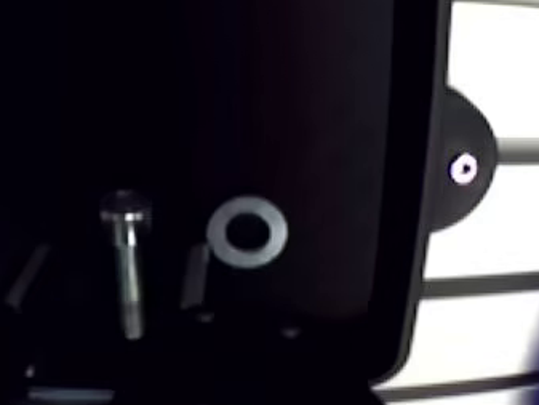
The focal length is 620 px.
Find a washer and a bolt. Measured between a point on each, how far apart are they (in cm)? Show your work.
Washer: pixel (245, 205), depth ≈ 17.5 cm
Bolt: pixel (125, 207), depth ≈ 16.6 cm
Offset across the image ≈ 3.3 cm
Depth offset = 17.5 - 16.6 = 0.9 cm
Straight-line distance = sqrt(offset across the image^2 + depth offset^2) = sqrt(3.3^2 + 0.9^2) = 3.4 cm
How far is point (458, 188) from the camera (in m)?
0.170
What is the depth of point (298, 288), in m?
0.191
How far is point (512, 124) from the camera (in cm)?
17.0
